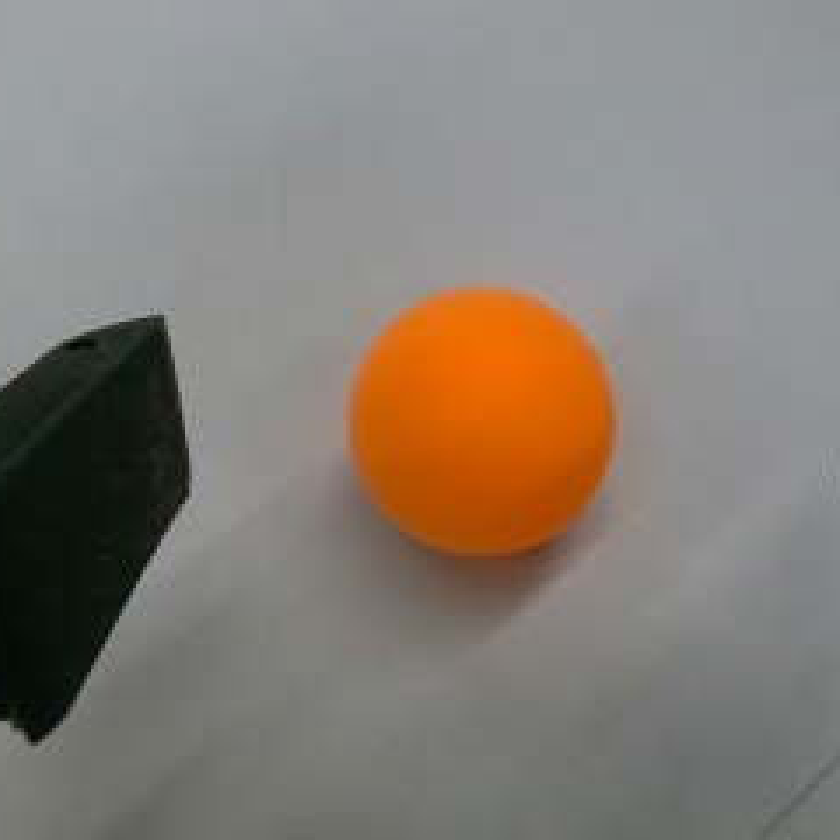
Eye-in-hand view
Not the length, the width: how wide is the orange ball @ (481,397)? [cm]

3.8

